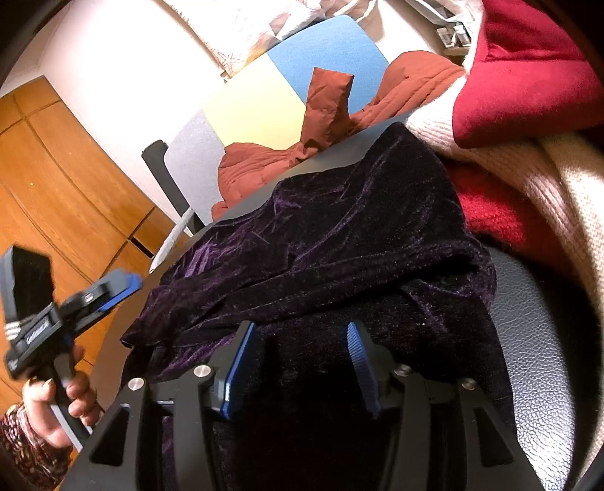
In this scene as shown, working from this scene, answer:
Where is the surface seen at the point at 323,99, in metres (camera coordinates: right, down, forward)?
(0.037, -0.278, 0.319)

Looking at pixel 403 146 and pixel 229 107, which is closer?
pixel 403 146

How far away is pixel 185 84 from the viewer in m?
0.847

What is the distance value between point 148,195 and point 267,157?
1.246m

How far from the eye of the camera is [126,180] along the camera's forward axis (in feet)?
4.099

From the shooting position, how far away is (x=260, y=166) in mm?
685

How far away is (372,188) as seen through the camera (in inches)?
6.51

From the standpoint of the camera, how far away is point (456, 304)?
0.311 ft

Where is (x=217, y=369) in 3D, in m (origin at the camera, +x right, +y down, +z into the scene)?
(-0.032, 0.039, 0.077)

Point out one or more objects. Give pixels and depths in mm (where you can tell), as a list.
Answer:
- dark table (536,302)
- purple velvet garment (340,234): 167 mm

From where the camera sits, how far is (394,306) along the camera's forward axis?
0.118 meters

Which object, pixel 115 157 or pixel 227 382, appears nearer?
pixel 227 382

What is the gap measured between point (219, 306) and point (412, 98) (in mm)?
484

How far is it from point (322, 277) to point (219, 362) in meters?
0.084

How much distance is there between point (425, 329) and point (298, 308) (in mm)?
77

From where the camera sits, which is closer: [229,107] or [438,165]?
[438,165]

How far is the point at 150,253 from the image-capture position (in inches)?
51.49

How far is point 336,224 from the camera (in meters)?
0.182
